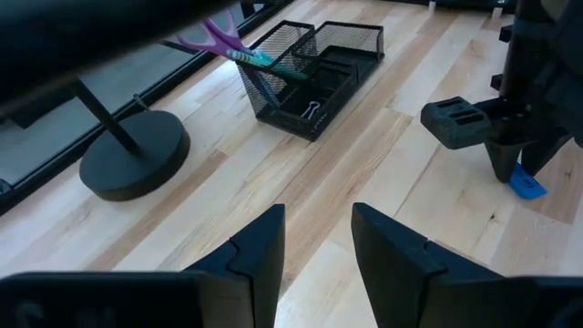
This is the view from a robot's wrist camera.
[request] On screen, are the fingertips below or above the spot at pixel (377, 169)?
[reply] below
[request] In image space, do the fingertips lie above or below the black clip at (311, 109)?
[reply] below
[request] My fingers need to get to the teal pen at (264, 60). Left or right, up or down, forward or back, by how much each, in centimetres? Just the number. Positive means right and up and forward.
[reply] (-4.7, 5.5, 28.6)
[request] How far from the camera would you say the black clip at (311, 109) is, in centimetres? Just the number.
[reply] 41.1
